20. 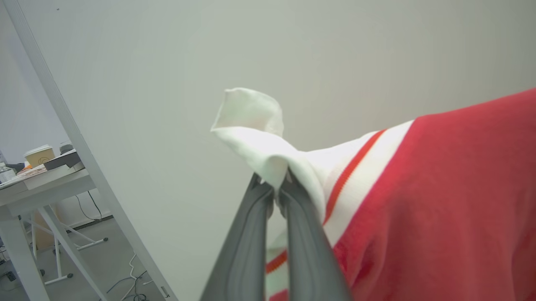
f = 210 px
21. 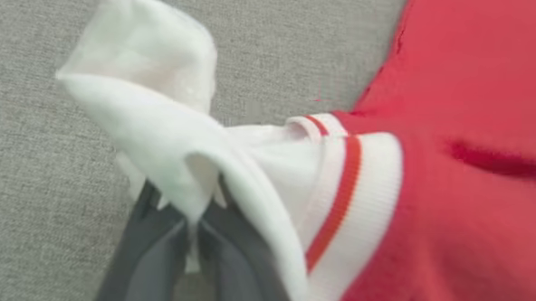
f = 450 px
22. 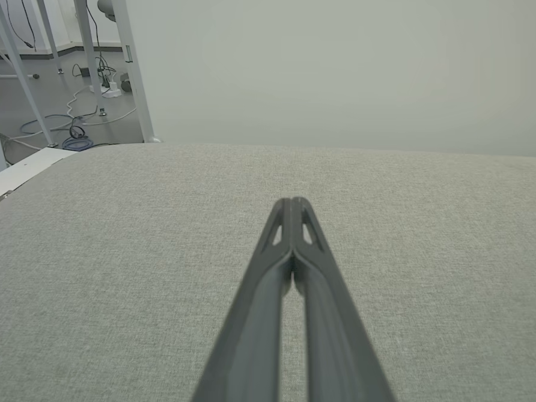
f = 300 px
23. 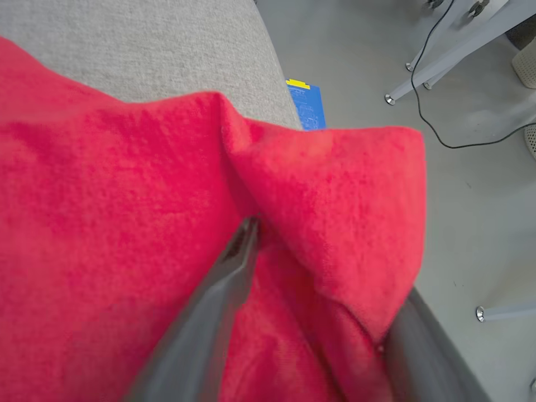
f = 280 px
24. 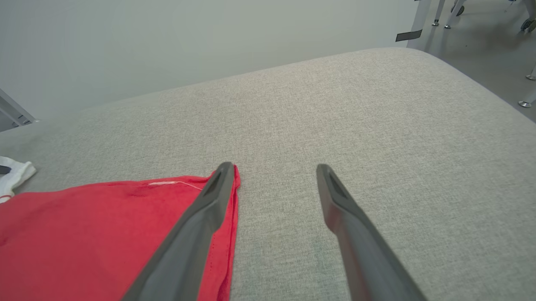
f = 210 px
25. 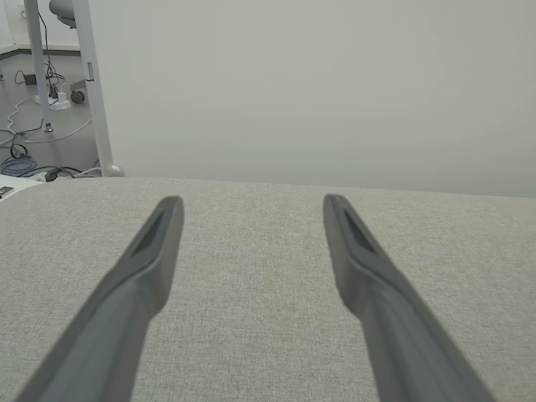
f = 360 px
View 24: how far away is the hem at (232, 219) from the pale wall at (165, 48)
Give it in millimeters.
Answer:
514 mm
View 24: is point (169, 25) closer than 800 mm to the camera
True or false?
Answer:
true
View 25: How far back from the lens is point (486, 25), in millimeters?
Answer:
558 mm
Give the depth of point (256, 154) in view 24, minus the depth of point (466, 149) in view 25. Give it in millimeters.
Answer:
-457 mm
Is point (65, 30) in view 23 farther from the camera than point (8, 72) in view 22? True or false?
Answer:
false
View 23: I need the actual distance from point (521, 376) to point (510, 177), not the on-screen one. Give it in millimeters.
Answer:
761 mm
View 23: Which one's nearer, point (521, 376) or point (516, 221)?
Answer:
point (521, 376)
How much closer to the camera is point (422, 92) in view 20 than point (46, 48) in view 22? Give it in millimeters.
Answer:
1951 mm
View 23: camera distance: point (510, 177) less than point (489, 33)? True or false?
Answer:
false
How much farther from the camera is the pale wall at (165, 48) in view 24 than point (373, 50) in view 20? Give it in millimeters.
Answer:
161 mm
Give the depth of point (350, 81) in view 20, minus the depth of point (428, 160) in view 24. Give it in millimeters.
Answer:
168 mm
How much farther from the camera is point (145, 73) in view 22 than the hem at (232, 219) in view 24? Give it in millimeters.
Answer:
462 mm
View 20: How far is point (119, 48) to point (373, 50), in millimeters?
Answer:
404 mm
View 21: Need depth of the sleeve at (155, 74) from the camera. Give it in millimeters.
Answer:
88 mm
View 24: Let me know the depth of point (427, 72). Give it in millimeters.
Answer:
295 mm
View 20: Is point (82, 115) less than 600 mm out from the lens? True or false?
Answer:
true
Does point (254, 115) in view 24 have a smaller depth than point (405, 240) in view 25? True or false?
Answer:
true
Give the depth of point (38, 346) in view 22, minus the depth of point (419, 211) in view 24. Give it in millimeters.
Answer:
42 mm
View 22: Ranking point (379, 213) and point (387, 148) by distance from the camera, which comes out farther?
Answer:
point (387, 148)
